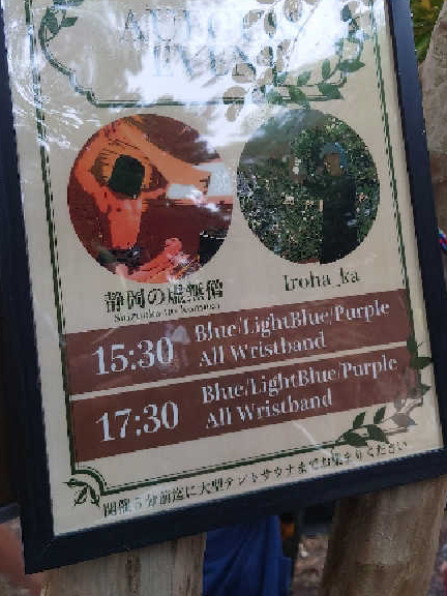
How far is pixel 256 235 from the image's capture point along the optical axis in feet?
5.74

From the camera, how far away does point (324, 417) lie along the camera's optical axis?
71.5 inches

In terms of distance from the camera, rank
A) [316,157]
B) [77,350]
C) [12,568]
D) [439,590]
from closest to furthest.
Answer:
[77,350], [316,157], [12,568], [439,590]

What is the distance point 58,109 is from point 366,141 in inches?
26.4

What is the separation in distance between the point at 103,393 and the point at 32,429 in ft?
0.44

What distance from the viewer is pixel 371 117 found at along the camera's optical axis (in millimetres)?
1914

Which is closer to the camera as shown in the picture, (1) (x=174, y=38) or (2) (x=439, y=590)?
(1) (x=174, y=38)

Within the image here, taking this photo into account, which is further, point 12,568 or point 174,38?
point 12,568

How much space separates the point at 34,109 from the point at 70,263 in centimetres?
27

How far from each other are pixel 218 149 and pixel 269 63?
0.22m

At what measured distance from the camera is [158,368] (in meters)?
1.63

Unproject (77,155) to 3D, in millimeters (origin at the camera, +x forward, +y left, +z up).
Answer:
(1587, 254, 247)

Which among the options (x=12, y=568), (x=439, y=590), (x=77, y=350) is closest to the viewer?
(x=77, y=350)

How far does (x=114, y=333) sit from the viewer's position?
159 cm

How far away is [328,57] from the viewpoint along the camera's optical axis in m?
1.86

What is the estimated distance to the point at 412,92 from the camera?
6.45 feet

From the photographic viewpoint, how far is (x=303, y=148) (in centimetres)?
183

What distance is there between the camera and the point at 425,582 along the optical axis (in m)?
2.08

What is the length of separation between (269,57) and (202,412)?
0.70 metres

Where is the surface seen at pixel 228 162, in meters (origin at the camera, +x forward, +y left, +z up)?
(1.73, -0.01, 0.25)

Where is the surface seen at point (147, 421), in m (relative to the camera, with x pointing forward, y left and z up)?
(1.62, 0.13, -0.21)

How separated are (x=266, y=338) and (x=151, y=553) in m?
0.43

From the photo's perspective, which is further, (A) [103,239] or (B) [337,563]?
(B) [337,563]
